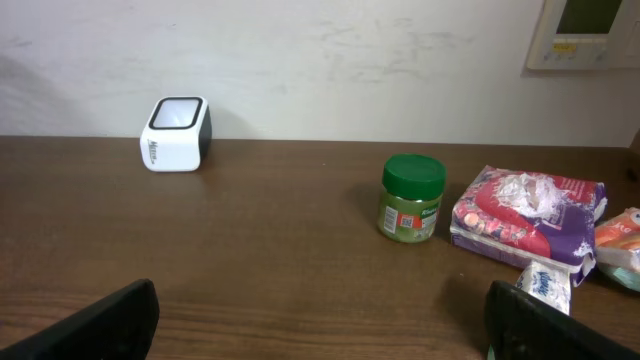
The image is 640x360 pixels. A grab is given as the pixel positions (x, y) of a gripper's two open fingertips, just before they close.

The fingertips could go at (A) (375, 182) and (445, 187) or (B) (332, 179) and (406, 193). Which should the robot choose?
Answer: A

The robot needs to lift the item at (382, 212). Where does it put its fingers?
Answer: [[373, 184], [451, 197]]

